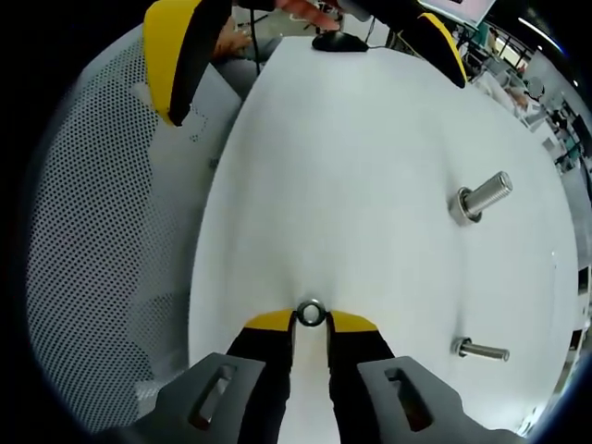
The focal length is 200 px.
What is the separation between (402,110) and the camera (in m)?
0.187

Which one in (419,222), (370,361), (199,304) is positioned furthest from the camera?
(419,222)

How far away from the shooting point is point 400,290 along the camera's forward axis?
0.411ft

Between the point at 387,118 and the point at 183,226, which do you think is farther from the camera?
the point at 387,118

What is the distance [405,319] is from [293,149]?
16.5cm

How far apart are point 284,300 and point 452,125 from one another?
29.9 centimetres

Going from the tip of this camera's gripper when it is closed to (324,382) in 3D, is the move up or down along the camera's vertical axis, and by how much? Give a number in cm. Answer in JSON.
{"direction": "down", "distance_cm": 4.8}

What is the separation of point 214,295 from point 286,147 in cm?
13.4

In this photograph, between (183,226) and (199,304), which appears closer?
(199,304)

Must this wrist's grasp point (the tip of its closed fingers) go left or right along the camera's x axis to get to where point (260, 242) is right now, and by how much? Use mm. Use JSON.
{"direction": "left", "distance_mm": 34}

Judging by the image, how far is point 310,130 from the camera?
17.0 centimetres

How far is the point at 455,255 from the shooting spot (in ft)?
0.435

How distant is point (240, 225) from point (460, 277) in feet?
0.619

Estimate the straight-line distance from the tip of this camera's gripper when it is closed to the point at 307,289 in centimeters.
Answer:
2.0

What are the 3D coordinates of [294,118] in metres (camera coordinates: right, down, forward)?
(-0.009, -0.107, 0.175)

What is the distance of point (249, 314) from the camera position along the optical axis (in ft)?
0.396

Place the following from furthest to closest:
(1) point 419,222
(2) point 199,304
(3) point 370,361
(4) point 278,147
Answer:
(4) point 278,147, (1) point 419,222, (2) point 199,304, (3) point 370,361

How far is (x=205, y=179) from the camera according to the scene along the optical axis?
0.532 ft

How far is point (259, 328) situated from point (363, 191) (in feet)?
0.404

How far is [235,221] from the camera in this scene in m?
0.142

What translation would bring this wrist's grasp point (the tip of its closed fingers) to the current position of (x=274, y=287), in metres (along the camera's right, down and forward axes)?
(-0.024, -0.021, 0.002)

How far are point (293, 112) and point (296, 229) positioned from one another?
127mm

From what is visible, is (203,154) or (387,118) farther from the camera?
(387,118)

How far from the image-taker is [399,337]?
0.375 feet

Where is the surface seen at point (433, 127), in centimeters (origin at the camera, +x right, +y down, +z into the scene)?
(16.1, -12.3, 18.1)

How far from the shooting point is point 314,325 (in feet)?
0.382

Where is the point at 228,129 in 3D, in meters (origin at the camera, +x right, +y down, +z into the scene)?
(-0.079, -0.103, 0.180)
